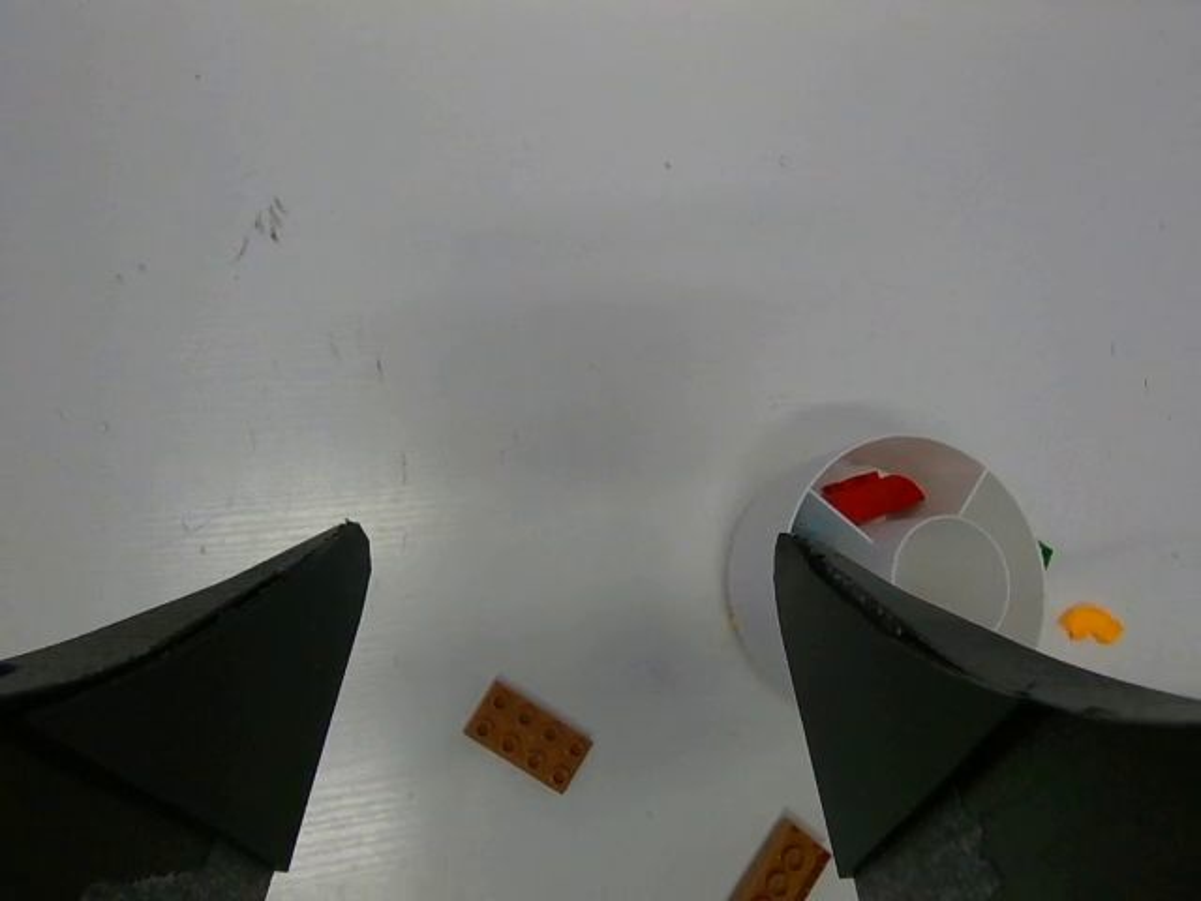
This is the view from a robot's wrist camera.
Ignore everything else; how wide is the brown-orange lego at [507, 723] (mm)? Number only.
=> 32
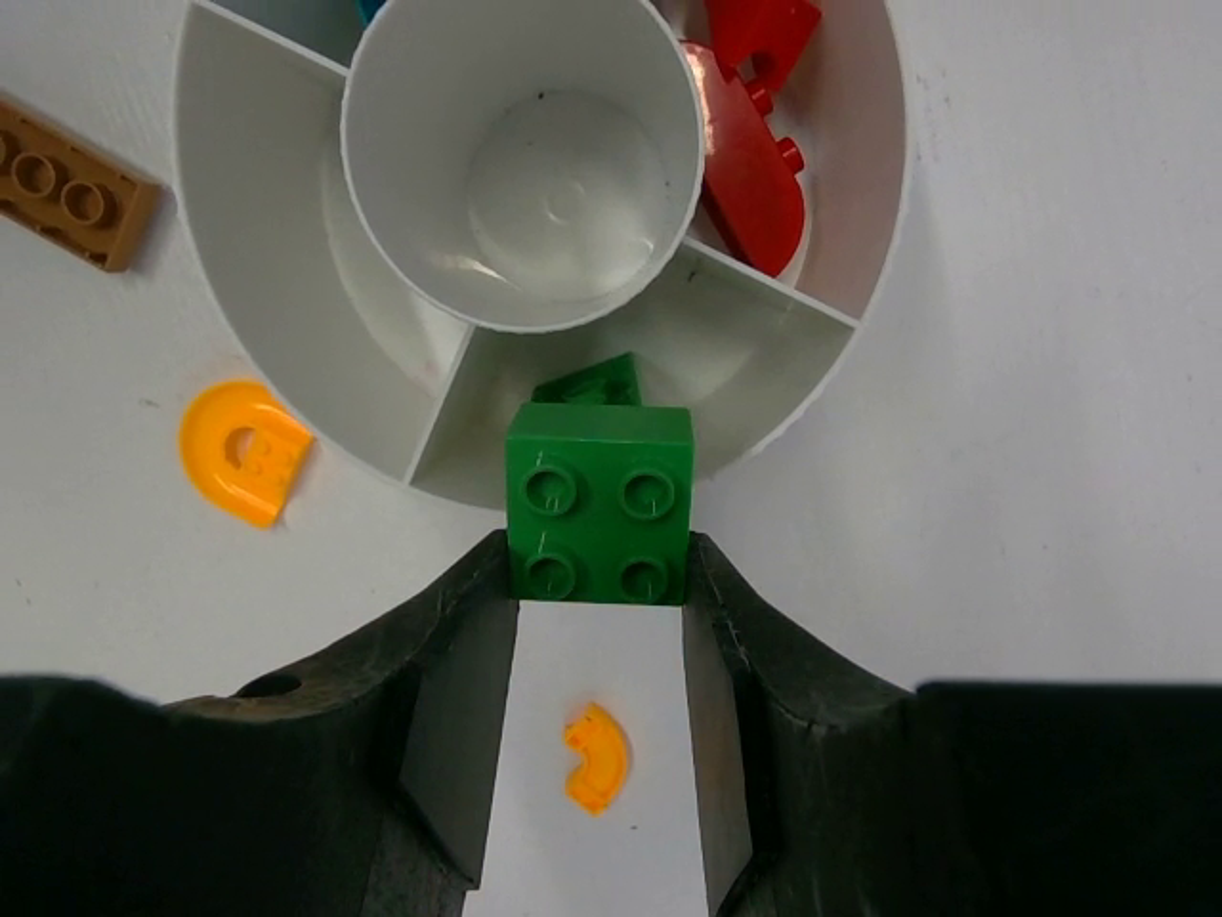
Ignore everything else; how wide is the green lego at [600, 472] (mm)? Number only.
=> 31
